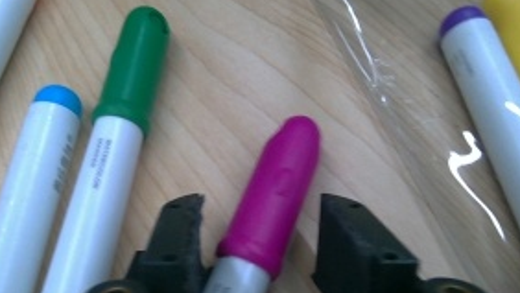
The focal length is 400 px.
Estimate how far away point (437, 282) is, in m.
0.065
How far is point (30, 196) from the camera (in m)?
0.105
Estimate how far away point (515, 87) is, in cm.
12.0
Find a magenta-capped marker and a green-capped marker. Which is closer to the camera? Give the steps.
Magenta-capped marker: pixel (255, 240), depth: about 10.2 cm
Green-capped marker: pixel (141, 48), depth: about 12.4 cm
Depths: 10.2 < 12.4
Closer to the camera: magenta-capped marker
